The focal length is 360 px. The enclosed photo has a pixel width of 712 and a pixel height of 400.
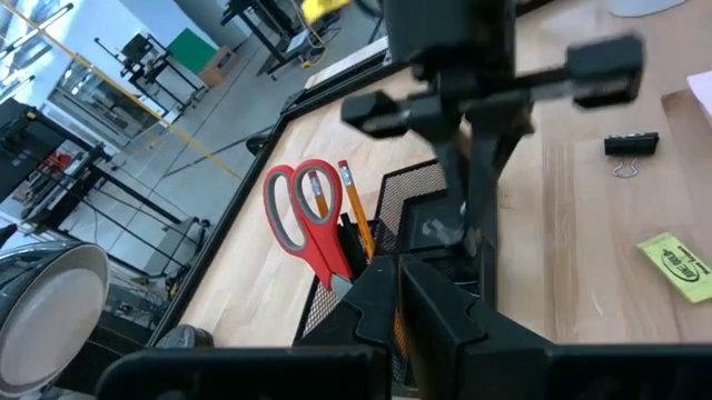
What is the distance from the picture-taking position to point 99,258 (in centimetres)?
32.9

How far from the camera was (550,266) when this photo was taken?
0.273 metres

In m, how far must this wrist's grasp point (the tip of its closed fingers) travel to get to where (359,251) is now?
0.152

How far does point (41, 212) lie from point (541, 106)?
9.024 ft

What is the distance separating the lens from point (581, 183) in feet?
0.978

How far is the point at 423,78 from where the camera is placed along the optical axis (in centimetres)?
22.6

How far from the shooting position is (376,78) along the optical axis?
2.170 feet

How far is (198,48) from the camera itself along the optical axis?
196.27 inches

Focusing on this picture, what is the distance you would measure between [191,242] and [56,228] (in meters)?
0.807

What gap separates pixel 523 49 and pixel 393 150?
209mm

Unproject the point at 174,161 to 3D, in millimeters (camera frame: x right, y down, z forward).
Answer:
(-2096, -482, 4061)

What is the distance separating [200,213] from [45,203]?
1057mm

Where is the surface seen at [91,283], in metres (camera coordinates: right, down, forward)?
(-0.242, 0.072, 0.323)

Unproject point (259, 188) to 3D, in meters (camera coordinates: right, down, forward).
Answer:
(-0.192, -0.031, 0.697)

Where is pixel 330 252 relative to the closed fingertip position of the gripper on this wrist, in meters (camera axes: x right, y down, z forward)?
(-0.029, 0.015, 0.139)

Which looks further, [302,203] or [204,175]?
[204,175]

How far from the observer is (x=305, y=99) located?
2.699 ft

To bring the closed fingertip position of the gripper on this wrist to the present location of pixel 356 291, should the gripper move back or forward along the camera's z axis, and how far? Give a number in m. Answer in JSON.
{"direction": "back", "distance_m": 0.030}

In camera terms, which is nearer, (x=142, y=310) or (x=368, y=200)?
(x=368, y=200)

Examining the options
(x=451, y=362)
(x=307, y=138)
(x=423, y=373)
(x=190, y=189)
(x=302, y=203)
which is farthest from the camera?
(x=190, y=189)

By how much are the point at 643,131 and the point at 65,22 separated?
5799 millimetres

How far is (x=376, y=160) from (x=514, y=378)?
1.551 ft

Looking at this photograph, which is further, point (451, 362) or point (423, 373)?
point (423, 373)

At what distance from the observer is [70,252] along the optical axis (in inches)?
11.67

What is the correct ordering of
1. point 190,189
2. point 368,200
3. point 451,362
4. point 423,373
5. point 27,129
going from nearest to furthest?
point 451,362, point 423,373, point 368,200, point 27,129, point 190,189

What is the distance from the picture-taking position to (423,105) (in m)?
0.228

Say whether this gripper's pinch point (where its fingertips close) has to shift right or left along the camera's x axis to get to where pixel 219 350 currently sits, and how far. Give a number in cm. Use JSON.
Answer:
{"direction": "left", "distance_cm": 2.4}
